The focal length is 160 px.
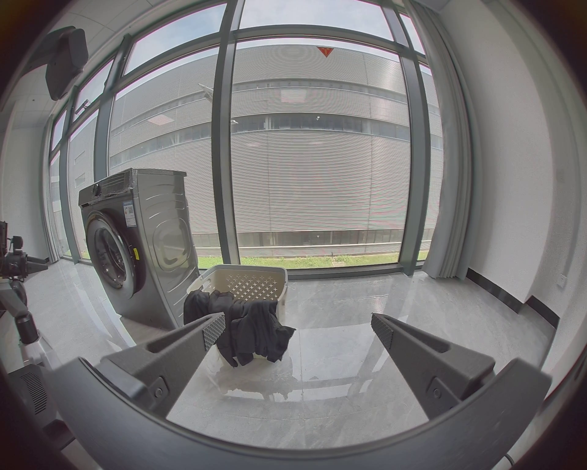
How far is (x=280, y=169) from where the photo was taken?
1.065 m

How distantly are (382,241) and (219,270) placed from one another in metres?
1.239

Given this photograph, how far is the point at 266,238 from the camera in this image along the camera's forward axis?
121.2cm

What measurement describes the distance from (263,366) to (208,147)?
137.4 cm

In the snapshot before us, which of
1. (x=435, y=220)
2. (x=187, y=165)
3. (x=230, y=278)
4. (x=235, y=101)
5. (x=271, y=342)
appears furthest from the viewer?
(x=435, y=220)

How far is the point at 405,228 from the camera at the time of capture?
1.208 metres

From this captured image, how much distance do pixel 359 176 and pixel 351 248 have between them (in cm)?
56.4

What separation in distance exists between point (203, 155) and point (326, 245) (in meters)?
1.168

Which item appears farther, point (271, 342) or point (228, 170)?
point (228, 170)

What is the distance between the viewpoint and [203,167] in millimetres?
1031

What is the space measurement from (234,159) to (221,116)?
311 mm

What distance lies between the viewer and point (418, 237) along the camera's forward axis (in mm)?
1068

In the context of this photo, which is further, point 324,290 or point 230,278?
point 324,290

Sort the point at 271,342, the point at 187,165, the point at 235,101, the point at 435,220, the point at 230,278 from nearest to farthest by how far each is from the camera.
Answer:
the point at 271,342
the point at 230,278
the point at 235,101
the point at 187,165
the point at 435,220

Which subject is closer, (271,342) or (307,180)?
(271,342)

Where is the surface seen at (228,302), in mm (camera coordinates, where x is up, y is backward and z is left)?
(-226, -487, 221)

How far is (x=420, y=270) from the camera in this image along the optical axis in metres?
1.231

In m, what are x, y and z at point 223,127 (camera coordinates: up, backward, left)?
(0.708, -0.871, 0.466)

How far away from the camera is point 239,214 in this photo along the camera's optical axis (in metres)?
1.151

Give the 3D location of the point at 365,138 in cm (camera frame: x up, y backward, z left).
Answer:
(71.6, -100.7, -53.2)

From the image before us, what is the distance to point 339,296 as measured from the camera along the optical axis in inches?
39.84

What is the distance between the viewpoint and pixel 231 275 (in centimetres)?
73.7

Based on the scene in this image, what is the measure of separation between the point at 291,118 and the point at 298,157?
28.7cm
